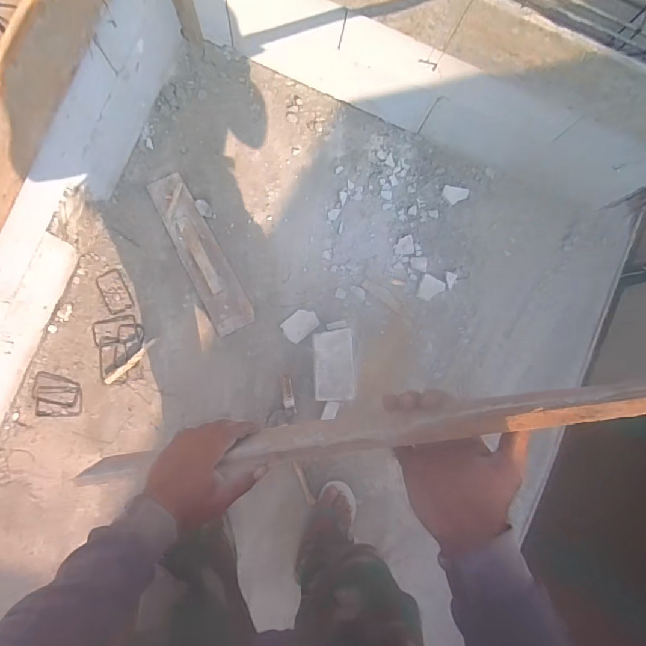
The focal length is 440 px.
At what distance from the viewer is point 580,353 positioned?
4.330ft

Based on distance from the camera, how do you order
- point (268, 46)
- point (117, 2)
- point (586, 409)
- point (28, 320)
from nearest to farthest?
point (586, 409), point (117, 2), point (28, 320), point (268, 46)

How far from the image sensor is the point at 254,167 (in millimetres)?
1321

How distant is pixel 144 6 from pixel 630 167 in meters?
1.256

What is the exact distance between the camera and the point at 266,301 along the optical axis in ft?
4.255

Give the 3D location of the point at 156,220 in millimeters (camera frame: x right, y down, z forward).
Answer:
(-481, -296, 1265)

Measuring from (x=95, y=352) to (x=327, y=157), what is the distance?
0.881 metres

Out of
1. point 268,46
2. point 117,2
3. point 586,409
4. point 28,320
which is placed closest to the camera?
point 586,409

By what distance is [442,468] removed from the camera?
1.460ft

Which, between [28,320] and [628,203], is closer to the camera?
[28,320]

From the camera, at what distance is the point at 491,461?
41.2cm

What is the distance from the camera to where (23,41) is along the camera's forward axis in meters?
0.765

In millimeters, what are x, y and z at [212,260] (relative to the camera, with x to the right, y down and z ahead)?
(-321, -183, 1275)

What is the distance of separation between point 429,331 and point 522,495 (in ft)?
1.893

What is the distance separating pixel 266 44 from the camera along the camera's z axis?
4.059 ft

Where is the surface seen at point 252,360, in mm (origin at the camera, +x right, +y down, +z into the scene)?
(-203, 109, 1269)

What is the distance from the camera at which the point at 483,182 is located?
4.439ft

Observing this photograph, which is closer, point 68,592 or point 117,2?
point 68,592

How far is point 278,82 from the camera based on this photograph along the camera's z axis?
4.362 ft

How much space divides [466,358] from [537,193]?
531mm

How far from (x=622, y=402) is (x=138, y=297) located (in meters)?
1.200

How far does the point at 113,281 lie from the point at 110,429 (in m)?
0.420

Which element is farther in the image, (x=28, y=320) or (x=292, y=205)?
(x=292, y=205)
